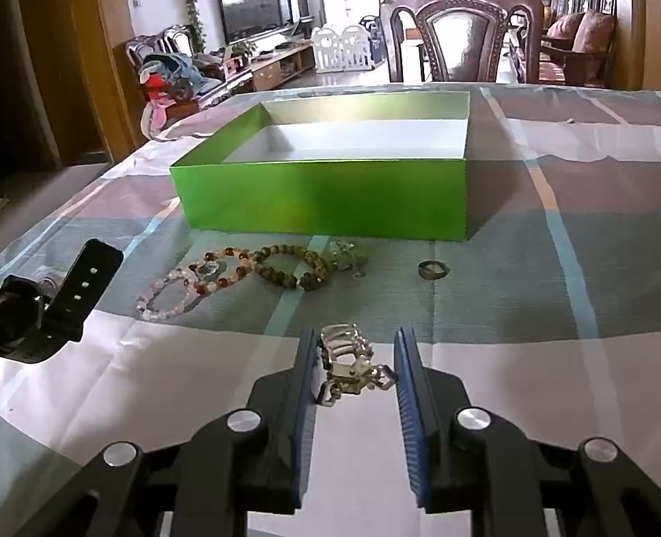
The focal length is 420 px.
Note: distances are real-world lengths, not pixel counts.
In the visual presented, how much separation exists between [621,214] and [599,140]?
0.179 meters

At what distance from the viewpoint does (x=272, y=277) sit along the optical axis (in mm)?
329

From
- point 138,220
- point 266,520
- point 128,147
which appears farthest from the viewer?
point 128,147

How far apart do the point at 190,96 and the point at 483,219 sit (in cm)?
306.4

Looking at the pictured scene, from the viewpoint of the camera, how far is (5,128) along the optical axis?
11.363 feet

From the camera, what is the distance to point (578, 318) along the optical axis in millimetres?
242

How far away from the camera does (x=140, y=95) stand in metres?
3.021

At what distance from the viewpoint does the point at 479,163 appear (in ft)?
1.447

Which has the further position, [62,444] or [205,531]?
[62,444]

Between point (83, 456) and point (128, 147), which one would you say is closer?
point (83, 456)

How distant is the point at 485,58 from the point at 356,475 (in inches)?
42.11

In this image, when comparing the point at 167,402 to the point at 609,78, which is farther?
the point at 609,78

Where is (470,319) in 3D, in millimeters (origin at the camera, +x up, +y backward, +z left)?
(-34, -263, -91)

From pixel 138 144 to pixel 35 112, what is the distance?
58.86 inches

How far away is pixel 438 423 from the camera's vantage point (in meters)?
0.081

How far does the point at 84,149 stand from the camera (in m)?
3.446

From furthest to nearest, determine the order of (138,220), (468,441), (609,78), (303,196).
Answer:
1. (609,78)
2. (138,220)
3. (303,196)
4. (468,441)

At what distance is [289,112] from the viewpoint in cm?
52.0

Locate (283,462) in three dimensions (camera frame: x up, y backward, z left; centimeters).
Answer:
(-3.6, -7.3, 0.9)

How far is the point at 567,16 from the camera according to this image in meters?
2.520

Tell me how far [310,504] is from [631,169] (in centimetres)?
46.5

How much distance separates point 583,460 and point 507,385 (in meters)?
0.166

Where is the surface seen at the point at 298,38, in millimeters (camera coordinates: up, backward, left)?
(2955, -4856, 453)
